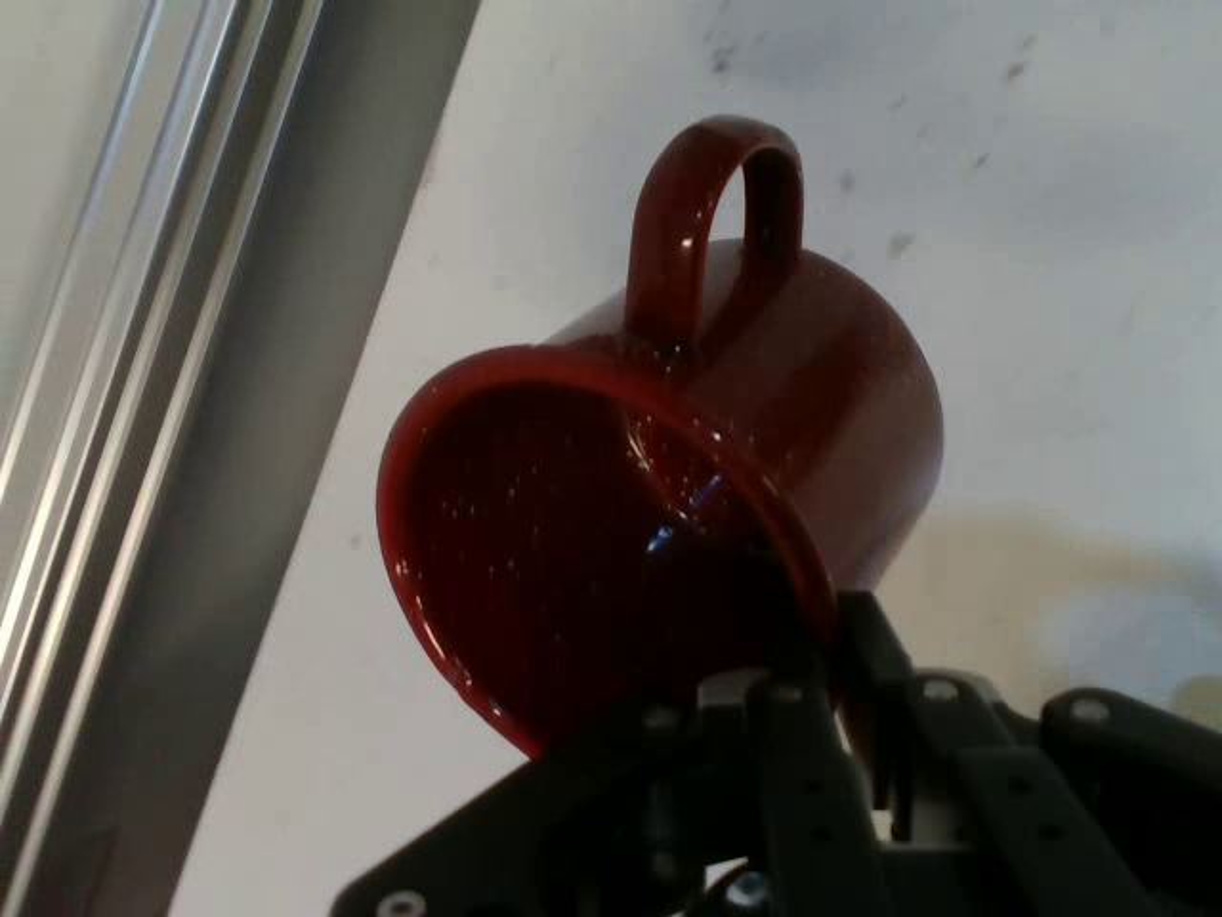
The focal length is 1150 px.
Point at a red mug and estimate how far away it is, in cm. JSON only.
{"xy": [621, 505], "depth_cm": 24.7}
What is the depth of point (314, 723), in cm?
45.7
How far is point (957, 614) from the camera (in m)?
0.354
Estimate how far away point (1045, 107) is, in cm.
35.3
